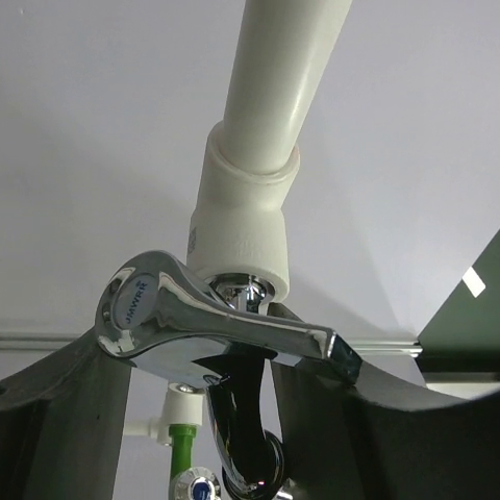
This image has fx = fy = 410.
(1) need to line the fingers up with the white pipe at pixel (286, 42), which way, left or right?
Solution: right
(2) my fingertips and the shiny silver faucet, less than 0.02 metres apart? Write 1 for yes and 0 for no.
Solution: 0
(3) how far forward must the claw go to be level with the white pipe at pixel (286, 42)
[meters]
Solution: 0.02 metres
